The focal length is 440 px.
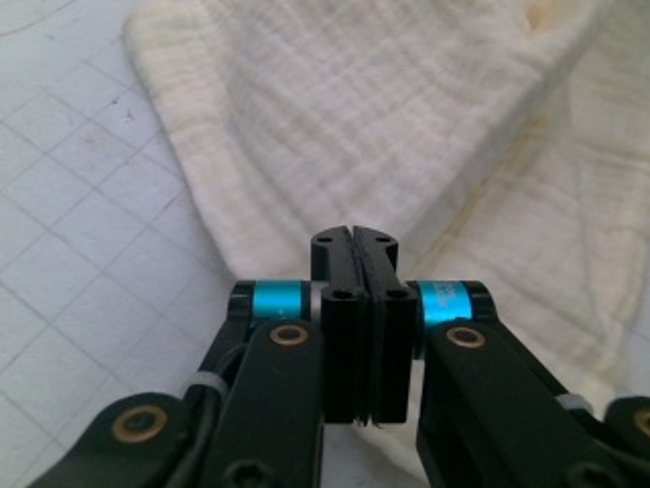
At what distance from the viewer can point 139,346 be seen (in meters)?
0.12

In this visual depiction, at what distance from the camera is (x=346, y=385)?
0.262 ft

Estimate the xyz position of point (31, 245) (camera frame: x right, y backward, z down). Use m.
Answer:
(-0.091, -0.132, 0.000)

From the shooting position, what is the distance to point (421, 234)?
0.14 metres

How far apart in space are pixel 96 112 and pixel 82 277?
0.07 m

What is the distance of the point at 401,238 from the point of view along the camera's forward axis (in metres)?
0.13

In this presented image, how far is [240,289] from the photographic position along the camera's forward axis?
8.6 centimetres

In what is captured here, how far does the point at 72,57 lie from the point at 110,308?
0.11m

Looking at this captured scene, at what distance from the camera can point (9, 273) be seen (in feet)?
0.42

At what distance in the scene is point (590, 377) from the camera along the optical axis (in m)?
0.13

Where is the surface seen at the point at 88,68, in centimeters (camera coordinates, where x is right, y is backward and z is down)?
(-9.4, -17.0, -7.0)

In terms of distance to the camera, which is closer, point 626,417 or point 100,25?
point 626,417

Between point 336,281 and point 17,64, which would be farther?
point 17,64

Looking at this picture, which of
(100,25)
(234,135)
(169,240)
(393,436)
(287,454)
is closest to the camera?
(287,454)

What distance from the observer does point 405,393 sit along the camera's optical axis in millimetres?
80

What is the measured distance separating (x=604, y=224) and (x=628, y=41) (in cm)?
11.4

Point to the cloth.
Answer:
[384,104]

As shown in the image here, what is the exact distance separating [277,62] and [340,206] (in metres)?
0.07
